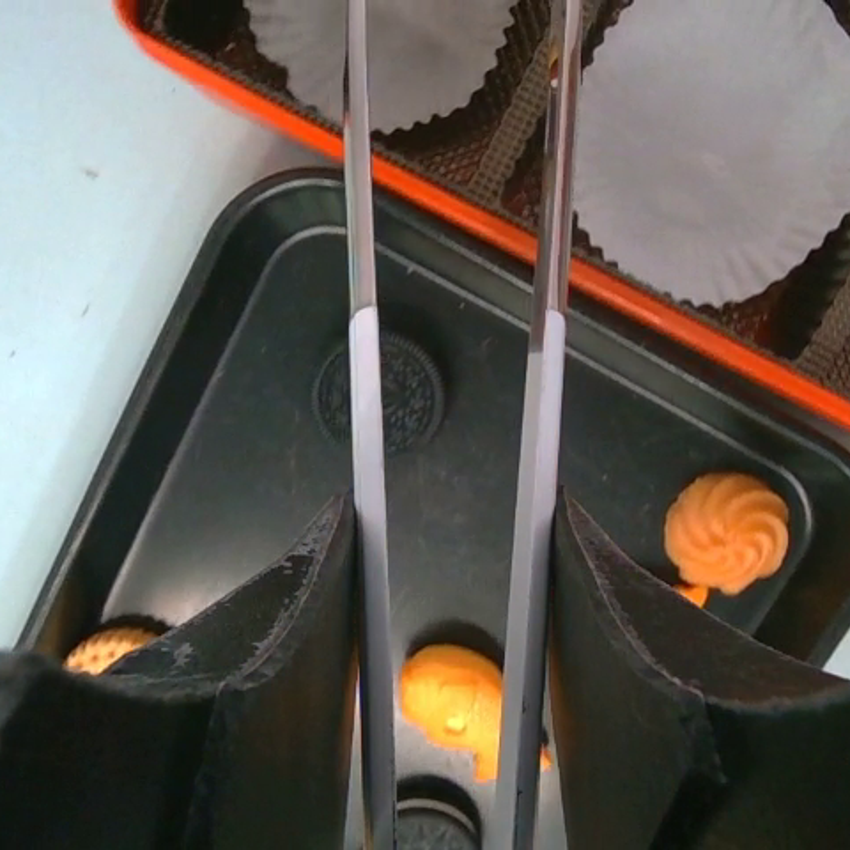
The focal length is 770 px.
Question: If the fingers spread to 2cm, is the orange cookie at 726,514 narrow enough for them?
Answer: no

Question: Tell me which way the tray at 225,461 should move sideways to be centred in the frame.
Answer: right

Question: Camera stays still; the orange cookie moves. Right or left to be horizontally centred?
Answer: left

